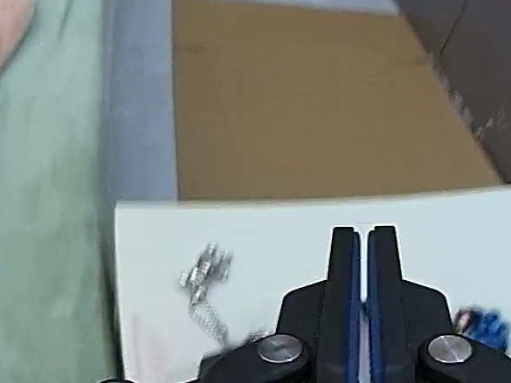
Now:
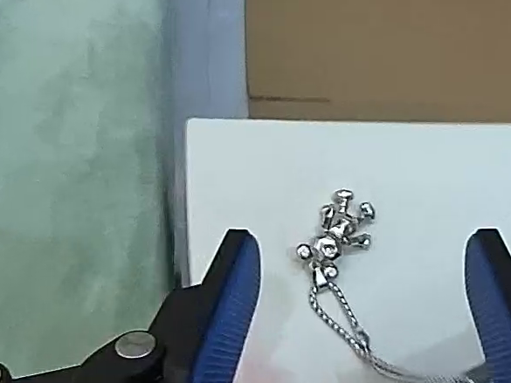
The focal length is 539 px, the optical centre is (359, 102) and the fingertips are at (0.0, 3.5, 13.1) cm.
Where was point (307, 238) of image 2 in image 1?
[186, 273]
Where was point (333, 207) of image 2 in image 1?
[203, 253]
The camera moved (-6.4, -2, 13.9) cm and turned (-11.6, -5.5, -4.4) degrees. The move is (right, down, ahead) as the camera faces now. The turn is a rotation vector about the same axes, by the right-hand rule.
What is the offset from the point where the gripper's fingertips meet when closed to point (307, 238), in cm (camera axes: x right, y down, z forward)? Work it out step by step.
Match in image 1: (186, 273)
Lens distortion: too large to triangulate
Estimated depth ≈ 21.6 cm
Right of the camera ≈ -2.1 cm
Down from the camera ≈ 5.6 cm
Offset = (right, down, depth) - fingertips = (-2.1, 5.6, 21.6) - (0.0, 3.5, 13.1) = (-2.1, 2.1, 8.5) cm
Between the fingers? no
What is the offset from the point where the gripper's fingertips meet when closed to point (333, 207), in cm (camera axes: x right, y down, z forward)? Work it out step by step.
Match in image 1: (203, 253)
Lens distortion: too large to triangulate
Estimated depth ≈ 22.5 cm
Right of the camera = (x - centre x) × depth / focal length = (333 - 359) × 22.5 / 539 = -1.1 cm
Down from the camera = (y - centre y) × depth / focal length = (207 - 102) × 22.5 / 539 = 4.4 cm
Offset = (right, down, depth) - fingertips = (-1.1, 4.4, 22.5) - (0.0, 3.5, 13.1) = (-1.1, 0.9, 9.4) cm
Between the fingers? no
